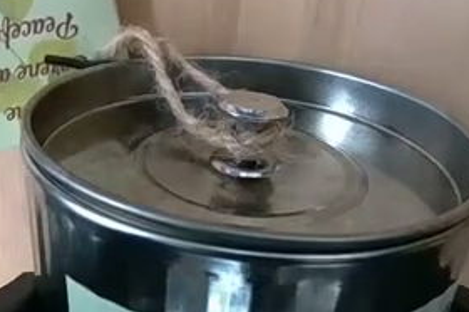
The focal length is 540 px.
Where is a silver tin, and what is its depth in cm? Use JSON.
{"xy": [322, 245], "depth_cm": 6.5}
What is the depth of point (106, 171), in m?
0.090
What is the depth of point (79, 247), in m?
0.075
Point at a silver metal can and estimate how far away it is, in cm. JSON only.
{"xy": [247, 279], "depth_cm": 6.8}
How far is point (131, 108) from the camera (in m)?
0.110
